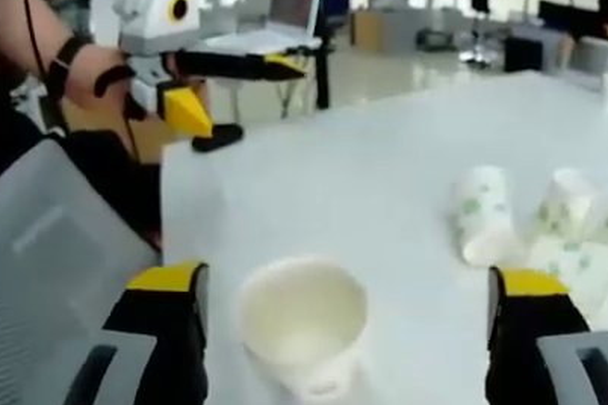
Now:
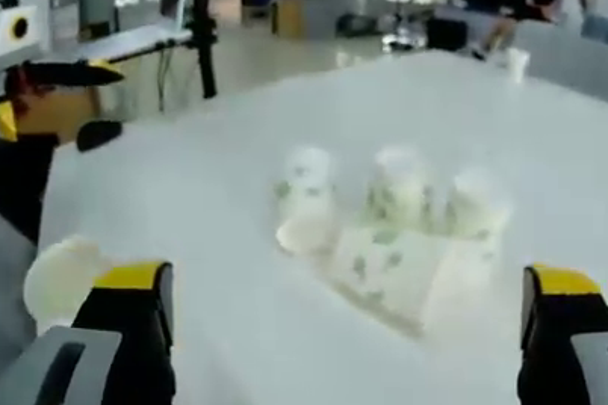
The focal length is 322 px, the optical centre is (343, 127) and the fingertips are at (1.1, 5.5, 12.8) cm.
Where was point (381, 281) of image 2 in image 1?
[574, 283]
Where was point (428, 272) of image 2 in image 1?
out of view
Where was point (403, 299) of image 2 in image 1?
[587, 298]
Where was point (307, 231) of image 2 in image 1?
[494, 244]
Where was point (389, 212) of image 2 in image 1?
[562, 226]
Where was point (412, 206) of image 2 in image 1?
[582, 220]
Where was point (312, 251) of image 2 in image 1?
[488, 262]
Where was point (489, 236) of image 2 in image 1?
out of view
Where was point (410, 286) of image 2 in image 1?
[596, 287]
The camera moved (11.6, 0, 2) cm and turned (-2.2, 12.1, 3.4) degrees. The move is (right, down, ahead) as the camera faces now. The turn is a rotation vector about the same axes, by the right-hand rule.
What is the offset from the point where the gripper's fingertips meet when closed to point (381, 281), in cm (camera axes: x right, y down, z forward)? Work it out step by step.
Match in image 1: (574, 283)
Lens distortion: too large to triangulate
Depth by eye ≈ 19.9 cm
Right of the camera ≈ 2.6 cm
Down from the camera ≈ 10.4 cm
From the fingertips = (right, down, depth) - fingertips = (2.6, 10.4, 19.9) - (1.1, 5.5, 12.8) = (1.5, 4.9, 7.1) cm
Would the fingertips close on that exact spot? no
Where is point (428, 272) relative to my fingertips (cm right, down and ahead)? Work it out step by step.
Match in image 1: out of view, so can't triangulate
Depth by eye ≈ 18.6 cm
Right of the camera ≈ 5.4 cm
Down from the camera ≈ 9.3 cm
From the fingertips = (right, down, depth) - fingertips = (5.4, 9.3, 18.6) - (1.1, 5.5, 12.8) = (4.3, 3.8, 5.8) cm
Would the fingertips close on that exact spot? no
